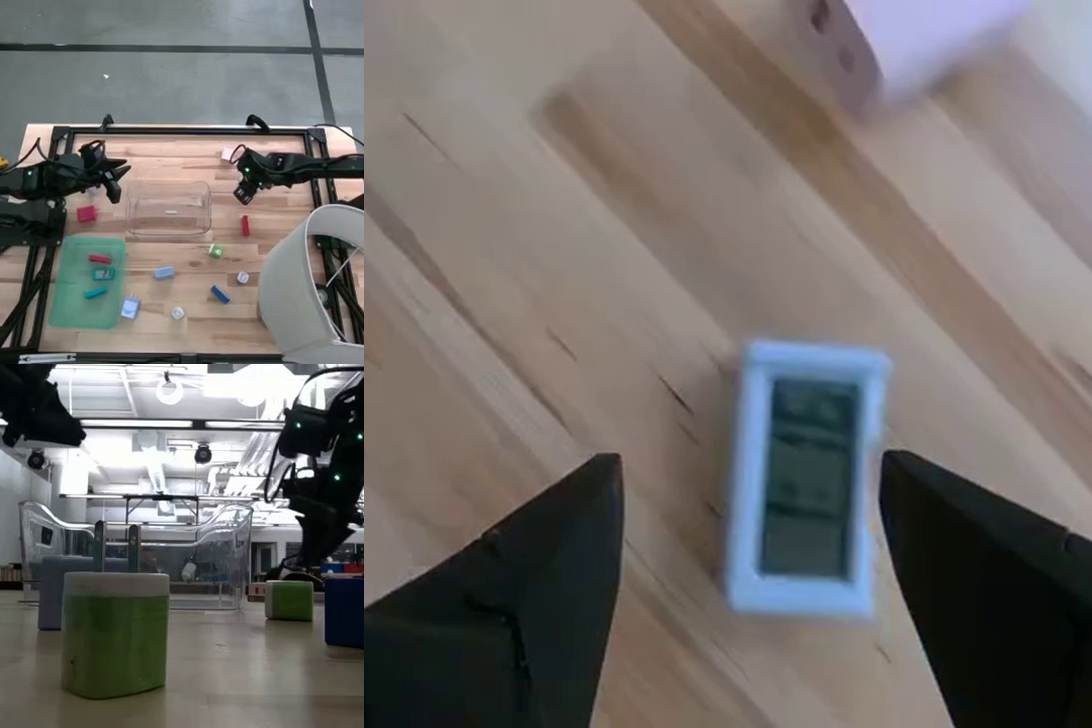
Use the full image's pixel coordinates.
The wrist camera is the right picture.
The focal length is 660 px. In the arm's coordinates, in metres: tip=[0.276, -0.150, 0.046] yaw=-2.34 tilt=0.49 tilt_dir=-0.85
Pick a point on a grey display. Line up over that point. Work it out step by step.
Grey display: pixel (808, 504)
Where the gripper would land: (742, 468)
Offset right in the image ≈ 0.015 m
Offset up in the image ≈ -0.009 m
Image right, in the arm's axes = (cos(yaw), sin(yaw)) = (cos(-2.34), sin(-2.34)) = (-0.696, -0.718)
Image up, in the arm's axes = (-sin(yaw), cos(yaw)) = (0.718, -0.696)
Move = offset right × image right + offset up × image up = 0.015 × (-0.696, -0.718) + (-0.009) × (0.718, -0.696) = (-0.017, -0.005) m
New position = tip + move = (0.276, -0.150) + (-0.017, -0.005) = (0.259, -0.155) m
Length of the move = √((-0.017)² + (-0.005)²) = 0.018 m
Lined up before moving (within 0.02 m)? 0.018 < 0.02, so yes
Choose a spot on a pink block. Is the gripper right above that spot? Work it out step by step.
Pink block: pixel (912, 41)
Where the gripper would land: (742, 468)
Offset right in the image ≈ 0.039 m
Offset up in the image ≈ 0.098 m
Image right, in the arm's axes = (cos(yaw), sin(yaw)) = (cos(-2.34), sin(-2.34)) = (-0.696, -0.718)
Image up, in the arm's axes = (-sin(yaw), cos(yaw)) = (0.718, -0.696)
Move = offset right × image right + offset up × image up = 0.039 × (-0.696, -0.718) + 0.098 × (0.718, -0.696) = (0.043, -0.096) m
New position = tip + move = (0.276, -0.150) + (0.043, -0.096) = (0.319, -0.246) m
Length of the move = √(0.043² + (-0.096)²) = 0.105 m
Lined up (within 0.02 m)? 0.105 ≥ 0.02, so no
